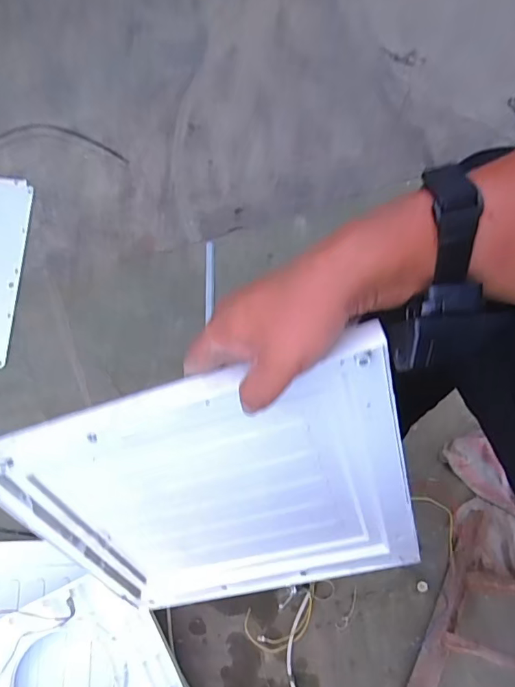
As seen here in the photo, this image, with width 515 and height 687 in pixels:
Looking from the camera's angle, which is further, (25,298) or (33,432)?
(25,298)

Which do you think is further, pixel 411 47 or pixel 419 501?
pixel 411 47

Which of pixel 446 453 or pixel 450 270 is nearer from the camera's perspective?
pixel 450 270

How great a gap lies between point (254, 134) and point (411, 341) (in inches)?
36.98

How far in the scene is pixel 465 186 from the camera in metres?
0.301

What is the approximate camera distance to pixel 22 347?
84.7 centimetres

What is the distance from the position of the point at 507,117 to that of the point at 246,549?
1.147 metres

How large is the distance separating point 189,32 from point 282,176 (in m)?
0.503

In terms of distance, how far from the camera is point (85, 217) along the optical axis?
99.7cm

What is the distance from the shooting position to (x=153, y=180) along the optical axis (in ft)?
3.549

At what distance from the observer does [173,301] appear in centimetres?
92.0

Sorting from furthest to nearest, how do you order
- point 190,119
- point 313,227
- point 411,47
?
point 411,47
point 190,119
point 313,227

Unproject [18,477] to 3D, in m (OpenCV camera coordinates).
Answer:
(-0.213, 0.122, 0.385)

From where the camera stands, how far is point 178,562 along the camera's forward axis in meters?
0.484

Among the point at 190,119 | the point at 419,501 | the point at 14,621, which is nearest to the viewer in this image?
the point at 14,621

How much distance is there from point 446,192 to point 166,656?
1.923ft

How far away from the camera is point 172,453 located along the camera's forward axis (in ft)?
1.285

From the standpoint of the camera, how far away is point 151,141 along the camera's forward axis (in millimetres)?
1139

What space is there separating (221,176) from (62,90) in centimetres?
42.6

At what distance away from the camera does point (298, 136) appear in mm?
1159

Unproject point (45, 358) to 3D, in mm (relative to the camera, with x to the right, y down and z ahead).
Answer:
(-378, 46, 836)

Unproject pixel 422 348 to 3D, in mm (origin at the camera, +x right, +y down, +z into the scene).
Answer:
(101, 11, 300)

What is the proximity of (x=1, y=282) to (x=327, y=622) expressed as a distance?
2.733 feet
